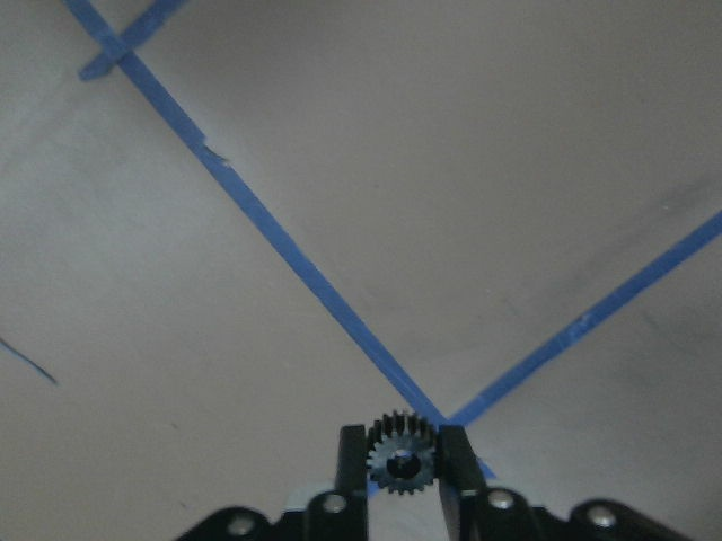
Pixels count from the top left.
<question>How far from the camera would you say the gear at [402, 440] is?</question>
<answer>It's about 14.6 cm away.</answer>
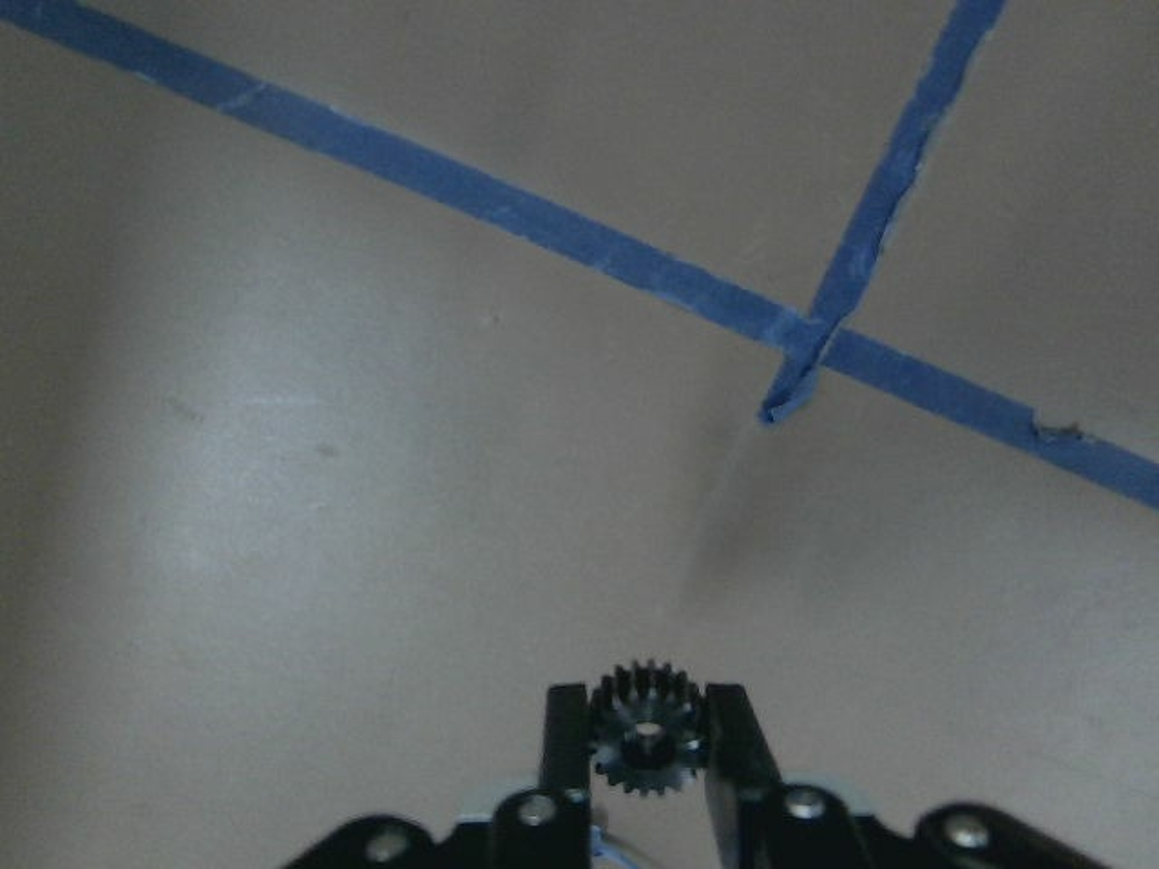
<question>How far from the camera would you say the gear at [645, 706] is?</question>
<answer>It's about 14.3 cm away.</answer>
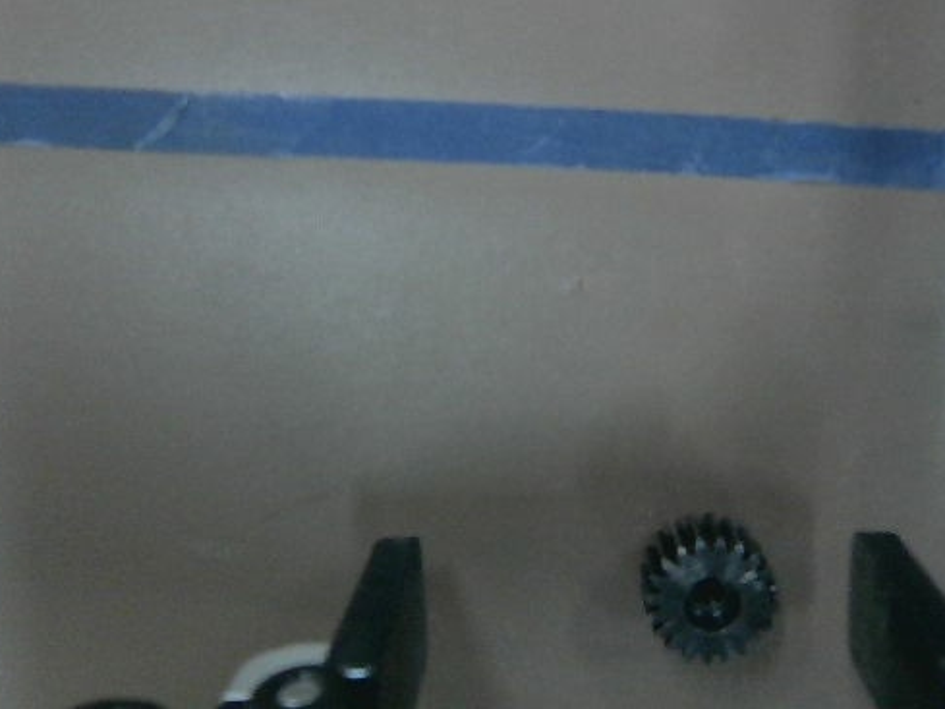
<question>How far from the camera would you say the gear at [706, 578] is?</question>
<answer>It's about 15.0 cm away.</answer>
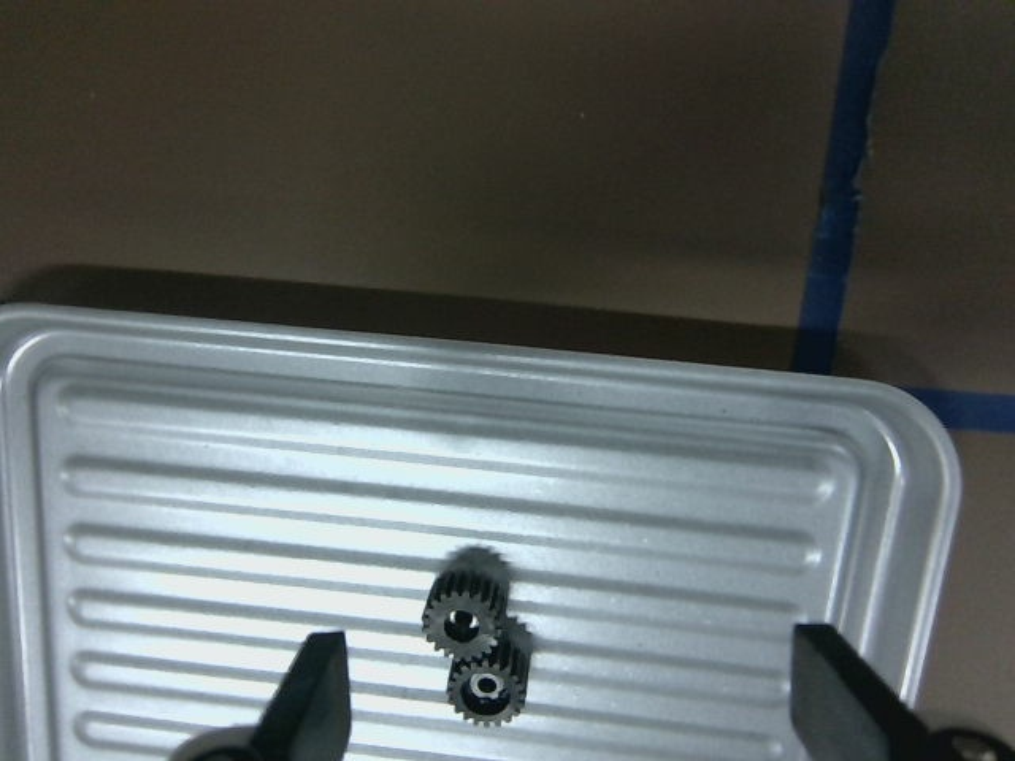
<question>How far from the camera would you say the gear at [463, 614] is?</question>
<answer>It's about 20.0 cm away.</answer>
